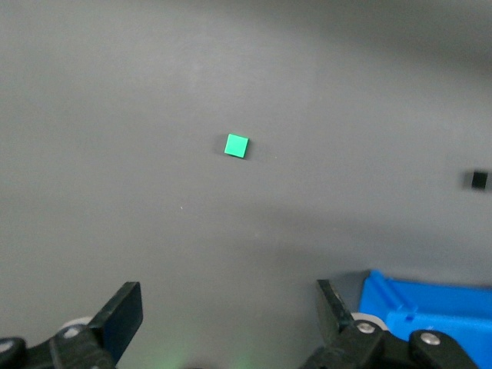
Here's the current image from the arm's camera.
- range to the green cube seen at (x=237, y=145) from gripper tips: 0.40 meters
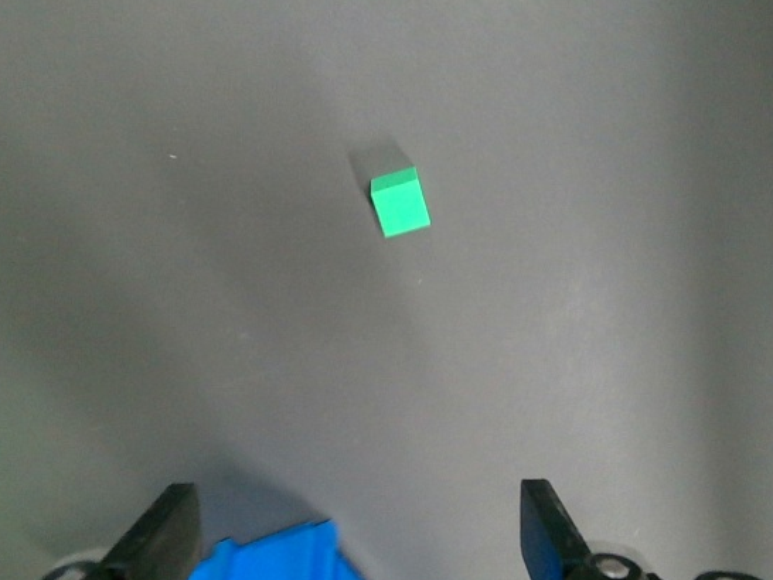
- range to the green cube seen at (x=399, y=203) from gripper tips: 0.26 meters
